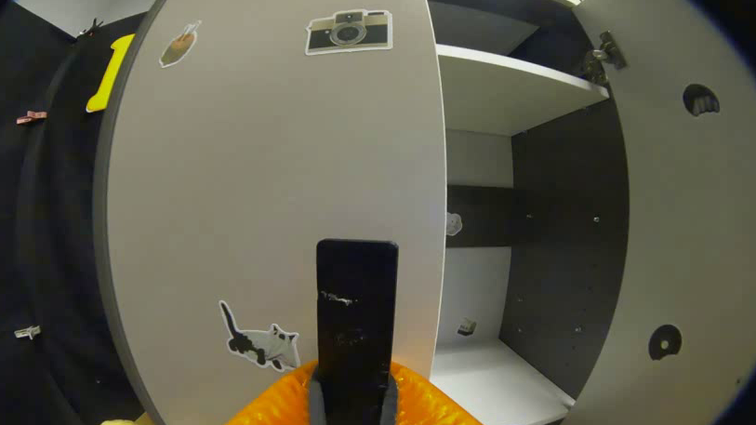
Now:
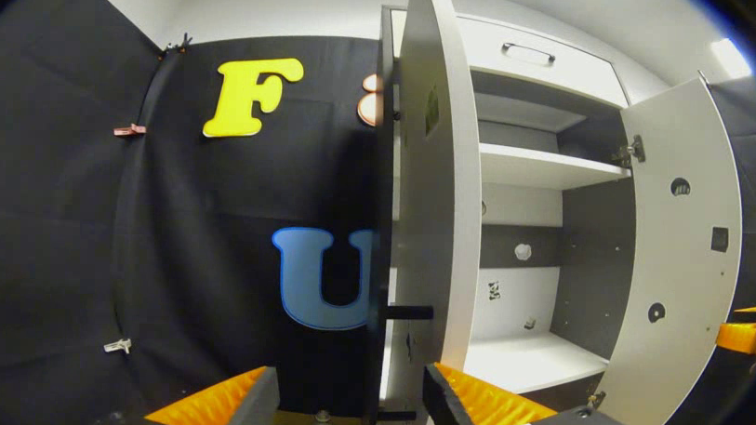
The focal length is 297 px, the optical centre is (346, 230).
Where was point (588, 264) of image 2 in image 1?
[550, 244]
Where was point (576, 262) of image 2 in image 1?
[532, 240]
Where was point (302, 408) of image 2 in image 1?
hidden
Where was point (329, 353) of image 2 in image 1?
hidden
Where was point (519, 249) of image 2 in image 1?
[459, 220]
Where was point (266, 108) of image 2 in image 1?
hidden
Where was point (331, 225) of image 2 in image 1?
hidden
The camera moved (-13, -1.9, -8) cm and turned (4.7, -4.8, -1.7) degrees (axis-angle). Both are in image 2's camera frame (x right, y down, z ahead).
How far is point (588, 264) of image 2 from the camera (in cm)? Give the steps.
Match in image 1: (550, 244)
Lens distortion: too large to triangulate
Estimated depth ~ 43.3 cm
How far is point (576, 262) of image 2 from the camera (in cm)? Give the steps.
Match in image 1: (532, 240)
Lens distortion: too large to triangulate
Estimated depth ~ 47.8 cm
